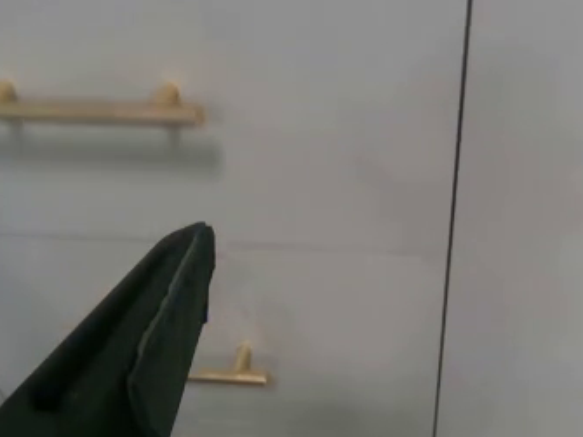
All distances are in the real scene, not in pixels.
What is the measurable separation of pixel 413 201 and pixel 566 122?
89mm

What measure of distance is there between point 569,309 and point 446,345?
8.9 cm

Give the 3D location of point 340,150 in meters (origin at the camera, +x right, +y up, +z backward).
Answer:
(0.026, 0.034, -0.293)

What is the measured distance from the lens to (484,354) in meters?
0.381

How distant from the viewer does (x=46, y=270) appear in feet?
1.330

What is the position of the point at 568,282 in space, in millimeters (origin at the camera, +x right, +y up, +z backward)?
(170, -39, -324)

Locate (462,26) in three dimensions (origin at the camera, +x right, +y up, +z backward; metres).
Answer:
(0.073, 0.082, -0.238)

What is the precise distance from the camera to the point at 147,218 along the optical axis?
35.4cm

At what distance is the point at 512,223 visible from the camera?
301mm

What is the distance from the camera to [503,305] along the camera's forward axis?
0.346m

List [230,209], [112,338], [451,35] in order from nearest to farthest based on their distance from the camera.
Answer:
[112,338], [451,35], [230,209]

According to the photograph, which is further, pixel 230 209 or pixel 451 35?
pixel 230 209

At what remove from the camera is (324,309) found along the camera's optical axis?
0.379m

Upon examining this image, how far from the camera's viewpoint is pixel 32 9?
0.278m

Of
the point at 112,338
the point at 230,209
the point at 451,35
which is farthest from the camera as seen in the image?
the point at 230,209

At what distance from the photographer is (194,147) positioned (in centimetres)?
31.1

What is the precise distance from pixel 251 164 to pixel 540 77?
152 millimetres

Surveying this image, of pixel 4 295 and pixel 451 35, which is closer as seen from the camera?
pixel 451 35

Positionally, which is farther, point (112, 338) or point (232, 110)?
point (232, 110)

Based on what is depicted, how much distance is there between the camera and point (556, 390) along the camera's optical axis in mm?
398

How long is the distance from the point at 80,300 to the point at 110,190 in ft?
0.375

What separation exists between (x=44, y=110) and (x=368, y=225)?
0.170 m

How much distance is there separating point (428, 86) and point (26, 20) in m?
0.183
